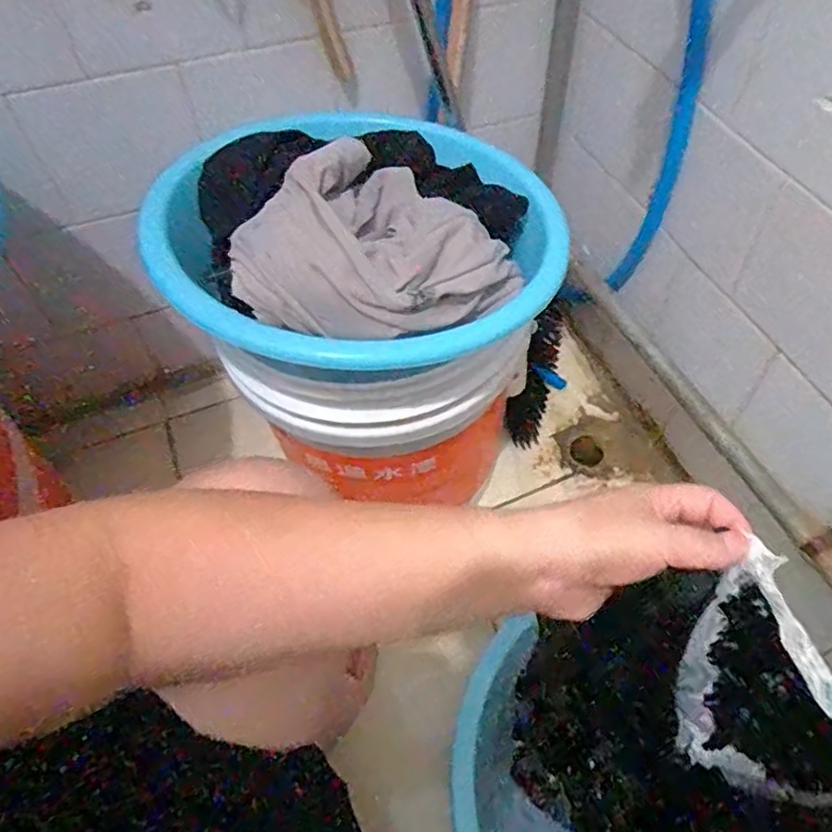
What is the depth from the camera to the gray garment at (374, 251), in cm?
46.6
